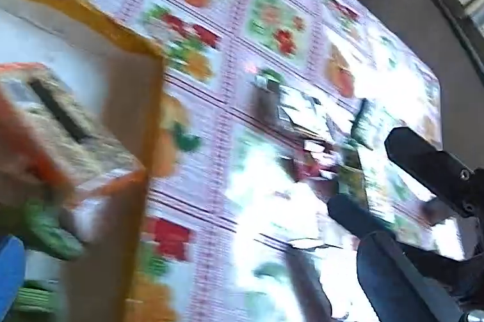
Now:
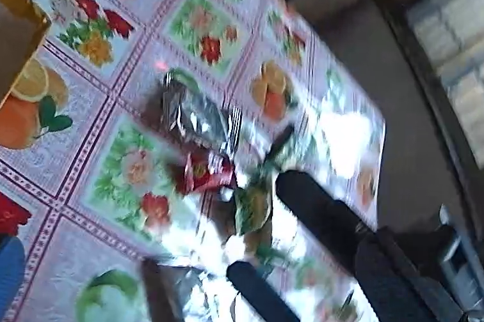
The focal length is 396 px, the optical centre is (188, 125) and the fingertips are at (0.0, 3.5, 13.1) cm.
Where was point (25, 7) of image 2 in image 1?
[136, 44]
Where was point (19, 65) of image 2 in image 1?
[154, 101]
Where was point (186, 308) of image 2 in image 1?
[321, 279]
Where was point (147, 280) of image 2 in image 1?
[289, 264]
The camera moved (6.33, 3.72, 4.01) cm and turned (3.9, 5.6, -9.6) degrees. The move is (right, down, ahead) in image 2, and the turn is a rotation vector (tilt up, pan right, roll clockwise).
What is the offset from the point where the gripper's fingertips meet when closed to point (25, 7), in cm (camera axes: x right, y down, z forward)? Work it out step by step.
Match in image 1: (136, 44)
Lens distortion: too large to triangulate
Depth by eye ≈ 27.4 cm
Right of the camera ≈ -12.5 cm
Down from the camera ≈ -9.0 cm
Offset = (right, down, depth) - fingertips = (-12.5, -9.0, 27.4) - (0.0, 3.5, 13.1) = (-12.5, -12.5, 14.3) cm
Between the fingers? no
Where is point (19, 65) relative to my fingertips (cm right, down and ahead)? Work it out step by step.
Match in image 1: (154, 101)
Lens distortion: too large to triangulate
Depth by eye ≈ 25.3 cm
Right of the camera ≈ -11.7 cm
Down from the camera ≈ -4.2 cm
Offset = (right, down, depth) - fingertips = (-11.7, -4.2, 25.3) - (0.0, 3.5, 13.1) = (-11.7, -7.7, 12.2) cm
Between the fingers? no
